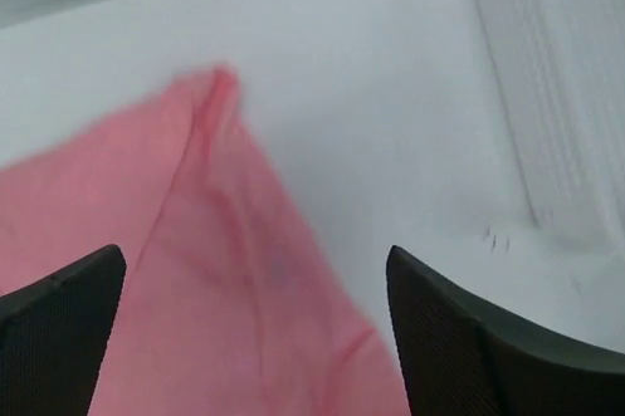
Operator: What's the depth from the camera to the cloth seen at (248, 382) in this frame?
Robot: 34.3 cm.
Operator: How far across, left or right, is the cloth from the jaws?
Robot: 1.0 cm left.
